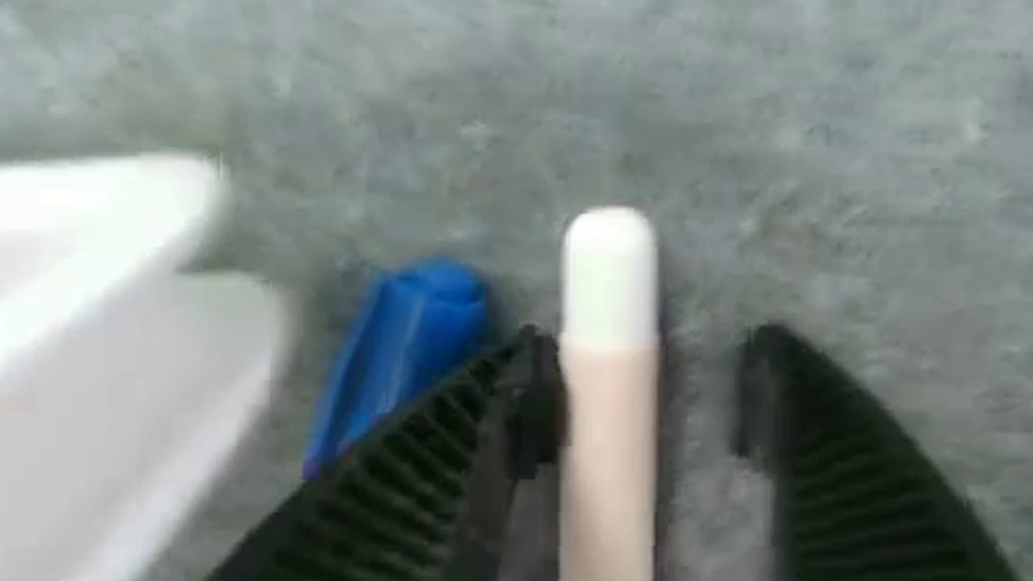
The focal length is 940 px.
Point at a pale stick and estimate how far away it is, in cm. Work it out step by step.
Pixel: (608, 372)
Endpoints: (560, 475), (655, 478)
Span in pixels = √((655 − 560)² + (478 − 475)²) = 95 px
Actual span ≈ 1.2 cm
Depth = focal length × actual span ÷ span in pixels = 940 × 1.2 ÷ 95 = 11.9 cm
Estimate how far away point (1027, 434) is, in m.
0.115
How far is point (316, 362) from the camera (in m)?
0.121
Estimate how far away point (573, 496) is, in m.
0.114
